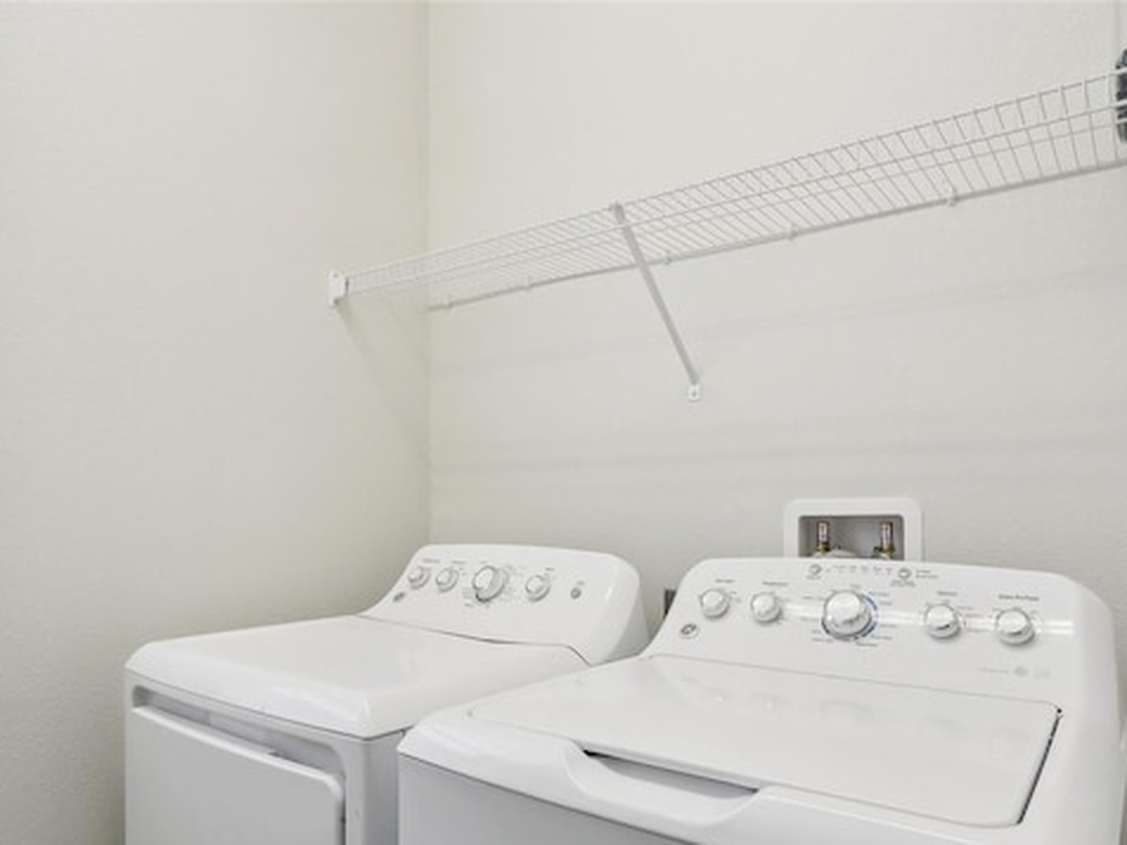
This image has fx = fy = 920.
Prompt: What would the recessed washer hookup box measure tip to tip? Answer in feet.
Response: Best guess, 0.7 feet.

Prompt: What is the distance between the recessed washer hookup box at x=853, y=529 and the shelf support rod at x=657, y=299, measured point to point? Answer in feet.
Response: Around 1.6 feet, point to point.

